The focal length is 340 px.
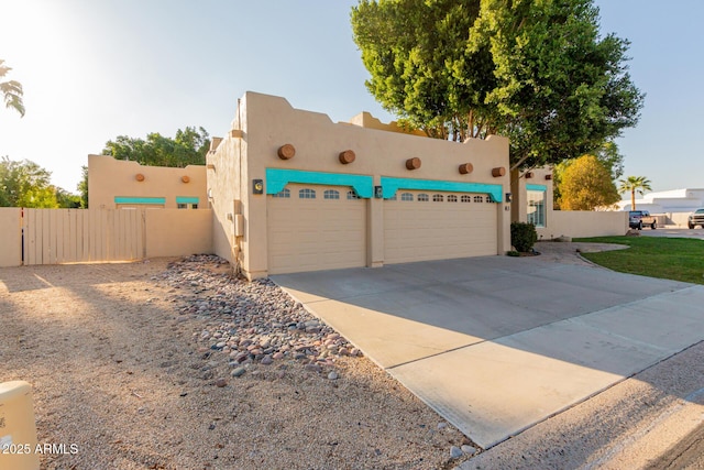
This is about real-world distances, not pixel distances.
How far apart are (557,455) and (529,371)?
132 cm

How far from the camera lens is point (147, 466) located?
7.30 ft

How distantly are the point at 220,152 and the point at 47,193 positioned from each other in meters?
23.1

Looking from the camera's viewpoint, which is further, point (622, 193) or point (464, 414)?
point (622, 193)

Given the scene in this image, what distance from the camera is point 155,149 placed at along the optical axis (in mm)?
32500

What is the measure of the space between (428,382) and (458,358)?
2.46 ft

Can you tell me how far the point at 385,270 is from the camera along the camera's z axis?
9.48 meters

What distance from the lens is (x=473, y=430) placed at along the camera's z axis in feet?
8.76

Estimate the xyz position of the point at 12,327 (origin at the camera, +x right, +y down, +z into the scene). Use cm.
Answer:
(-484, 132, 484)

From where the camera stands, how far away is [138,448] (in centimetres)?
239

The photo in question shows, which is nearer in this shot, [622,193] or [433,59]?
[433,59]

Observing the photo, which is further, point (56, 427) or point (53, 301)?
point (53, 301)

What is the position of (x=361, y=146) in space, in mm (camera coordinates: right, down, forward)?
(267, -2509, 9680)

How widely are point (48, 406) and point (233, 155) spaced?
7.17m

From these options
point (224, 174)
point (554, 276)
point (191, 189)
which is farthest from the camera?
point (191, 189)

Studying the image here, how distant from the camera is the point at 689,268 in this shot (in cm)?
1023

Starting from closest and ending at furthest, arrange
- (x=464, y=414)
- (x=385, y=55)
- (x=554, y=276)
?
1. (x=464, y=414)
2. (x=554, y=276)
3. (x=385, y=55)

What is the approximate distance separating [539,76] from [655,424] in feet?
33.4

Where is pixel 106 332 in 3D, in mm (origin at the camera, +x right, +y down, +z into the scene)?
(-3386, 1348, 4676)

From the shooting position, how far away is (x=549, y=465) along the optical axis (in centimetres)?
235

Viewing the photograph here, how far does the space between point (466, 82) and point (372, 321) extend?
10.0 meters

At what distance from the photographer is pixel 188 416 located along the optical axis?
2.78 meters

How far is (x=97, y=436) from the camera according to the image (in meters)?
2.51
